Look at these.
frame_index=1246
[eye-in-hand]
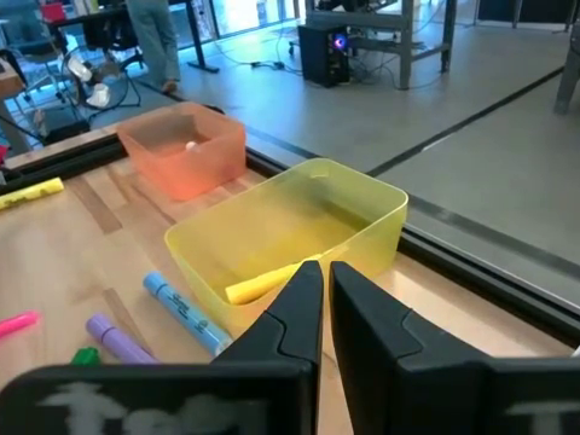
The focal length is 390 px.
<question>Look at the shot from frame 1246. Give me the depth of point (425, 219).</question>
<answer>Point (425, 219) sits about 1.76 m away.</answer>
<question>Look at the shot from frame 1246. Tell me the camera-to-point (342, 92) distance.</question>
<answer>About 3.24 m.</answer>
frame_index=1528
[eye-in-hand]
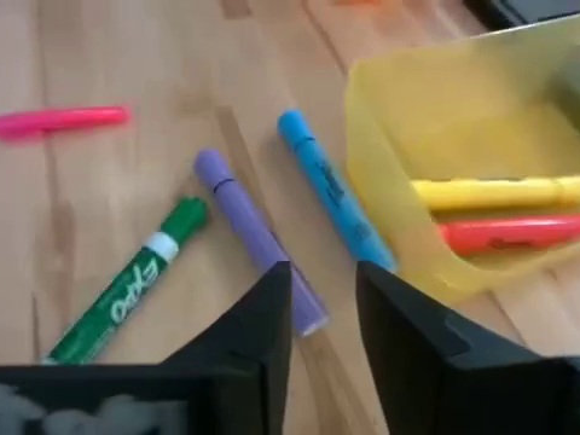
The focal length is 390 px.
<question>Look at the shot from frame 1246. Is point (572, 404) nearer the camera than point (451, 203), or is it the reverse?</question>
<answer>Pretty sure it's point (572, 404).</answer>
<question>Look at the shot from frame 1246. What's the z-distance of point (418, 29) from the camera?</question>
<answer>I'd say 3.36 m.</answer>
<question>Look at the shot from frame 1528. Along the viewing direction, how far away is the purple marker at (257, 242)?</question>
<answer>I'd say 0.21 m.</answer>
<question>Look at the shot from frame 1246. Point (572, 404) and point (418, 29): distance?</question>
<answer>I get 3.86 m.</answer>
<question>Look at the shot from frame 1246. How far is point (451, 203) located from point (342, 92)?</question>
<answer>About 1.74 m.</answer>
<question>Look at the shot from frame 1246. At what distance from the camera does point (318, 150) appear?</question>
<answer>Maybe 2.44 m.</answer>
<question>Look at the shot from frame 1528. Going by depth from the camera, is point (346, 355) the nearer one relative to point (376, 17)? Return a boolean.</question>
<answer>True</answer>
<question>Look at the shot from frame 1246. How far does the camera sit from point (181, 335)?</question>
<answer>I'd estimate 0.33 m.</answer>
